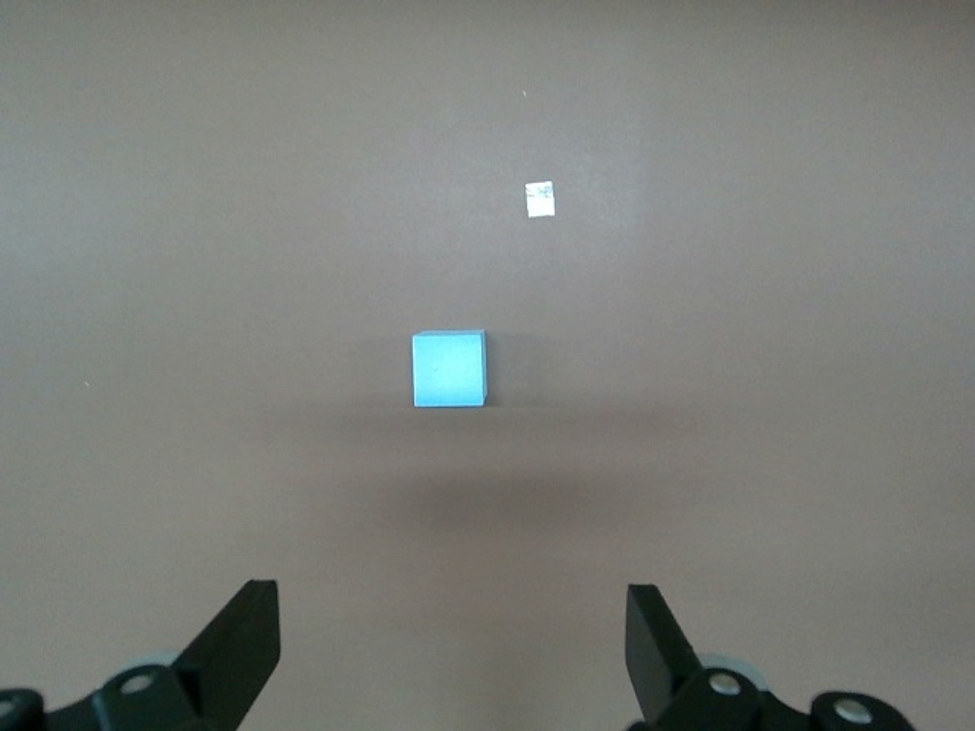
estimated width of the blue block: 6.0 cm.
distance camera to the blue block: 49.4 cm.
